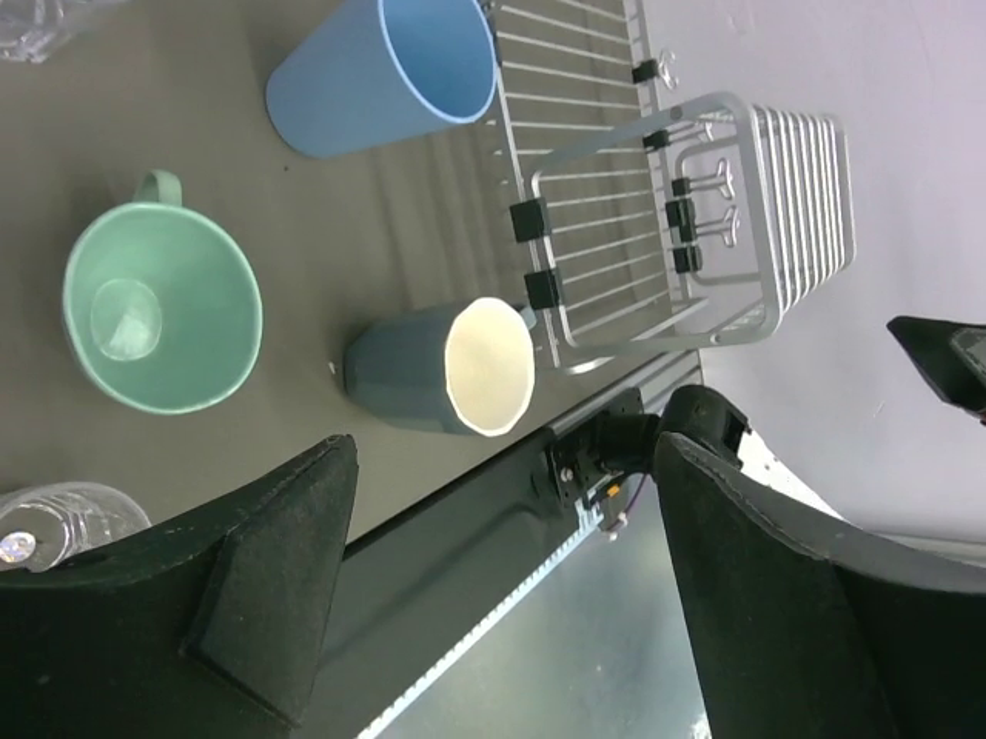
Which side of the teal-green mug, right or left from the camera's view, is farther from the slate-blue cup for a hand to reach in?
Left
Gripper shoves the slate-blue cup sideways, camera view: which way does it go, left or right?
Left
From the camera's view, does the teal-green mug add to the count of things on the gripper's left side?
Yes
